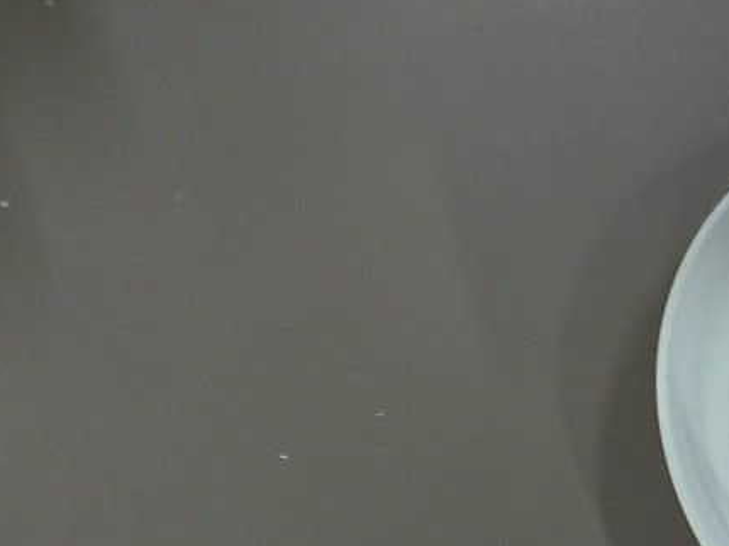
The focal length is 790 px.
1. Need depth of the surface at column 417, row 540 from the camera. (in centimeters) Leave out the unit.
26.9
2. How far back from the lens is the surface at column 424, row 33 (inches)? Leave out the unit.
12.2
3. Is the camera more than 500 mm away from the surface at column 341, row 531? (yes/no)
No
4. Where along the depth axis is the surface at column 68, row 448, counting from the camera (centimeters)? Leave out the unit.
27.7
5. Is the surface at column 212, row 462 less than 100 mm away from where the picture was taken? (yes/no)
No
